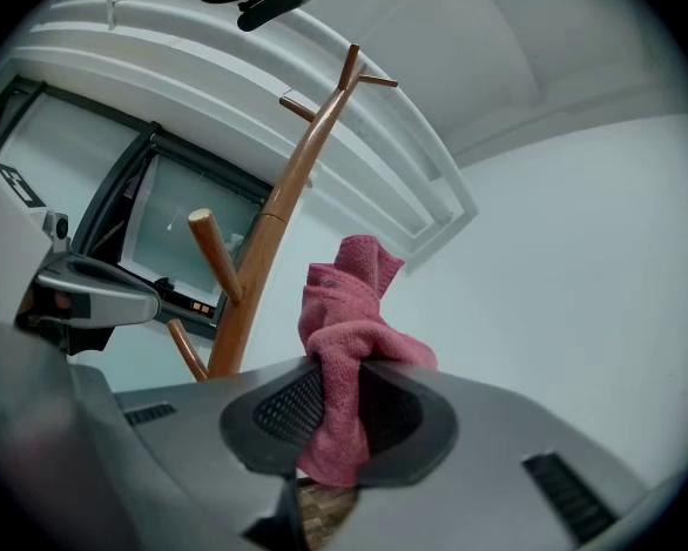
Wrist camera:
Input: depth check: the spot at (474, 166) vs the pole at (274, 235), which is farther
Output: The spot at (474, 166).
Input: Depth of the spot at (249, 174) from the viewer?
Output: 89.9 cm.
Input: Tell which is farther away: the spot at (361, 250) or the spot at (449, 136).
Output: The spot at (449, 136).
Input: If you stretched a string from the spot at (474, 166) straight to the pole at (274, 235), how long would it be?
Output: 161.3 cm.
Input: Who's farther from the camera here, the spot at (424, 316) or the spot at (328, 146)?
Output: The spot at (424, 316).
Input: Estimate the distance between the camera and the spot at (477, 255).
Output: 91.2 cm.
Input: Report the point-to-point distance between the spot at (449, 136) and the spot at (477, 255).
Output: 121.5 cm.
